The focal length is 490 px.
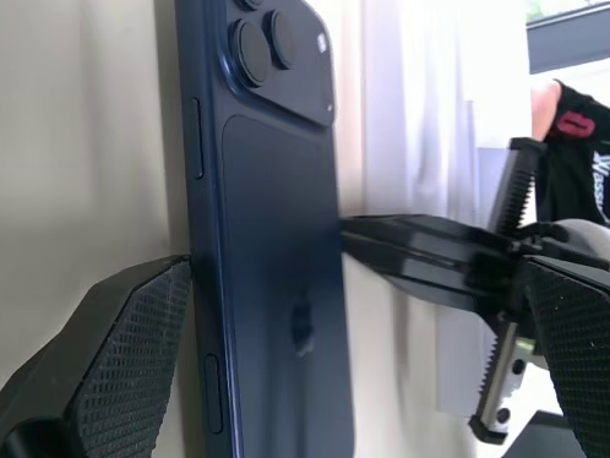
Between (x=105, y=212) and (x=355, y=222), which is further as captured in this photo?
(x=355, y=222)

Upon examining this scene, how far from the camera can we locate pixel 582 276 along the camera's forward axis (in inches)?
3.21

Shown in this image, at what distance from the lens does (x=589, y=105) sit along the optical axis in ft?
3.106

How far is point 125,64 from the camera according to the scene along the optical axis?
4.02 inches

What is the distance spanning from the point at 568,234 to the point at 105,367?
19.1cm

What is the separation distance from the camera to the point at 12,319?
82 millimetres

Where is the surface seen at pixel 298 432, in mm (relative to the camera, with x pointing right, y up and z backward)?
(-2, -53, -124)

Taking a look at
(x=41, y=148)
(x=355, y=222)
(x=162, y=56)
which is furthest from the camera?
(x=355, y=222)

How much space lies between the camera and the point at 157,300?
81 mm

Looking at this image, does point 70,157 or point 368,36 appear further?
point 368,36

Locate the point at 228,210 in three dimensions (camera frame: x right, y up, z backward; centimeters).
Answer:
(-1.6, 0.4, -10.4)

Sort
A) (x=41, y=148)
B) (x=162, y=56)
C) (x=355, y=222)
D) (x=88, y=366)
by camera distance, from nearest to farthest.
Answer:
1. (x=88, y=366)
2. (x=41, y=148)
3. (x=162, y=56)
4. (x=355, y=222)

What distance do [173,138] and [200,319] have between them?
4.1cm

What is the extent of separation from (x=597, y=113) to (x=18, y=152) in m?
1.094

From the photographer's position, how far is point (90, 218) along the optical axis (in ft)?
0.308

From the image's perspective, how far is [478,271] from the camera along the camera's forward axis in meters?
0.179

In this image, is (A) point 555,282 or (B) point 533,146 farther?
(B) point 533,146

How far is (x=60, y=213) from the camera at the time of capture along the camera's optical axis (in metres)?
0.089

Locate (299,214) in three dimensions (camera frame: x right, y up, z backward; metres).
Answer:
(-0.001, 0.004, -0.128)

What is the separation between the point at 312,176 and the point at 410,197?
2.88 inches

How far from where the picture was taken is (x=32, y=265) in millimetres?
85

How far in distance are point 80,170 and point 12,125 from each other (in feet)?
0.045

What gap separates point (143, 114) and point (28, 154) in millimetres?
27
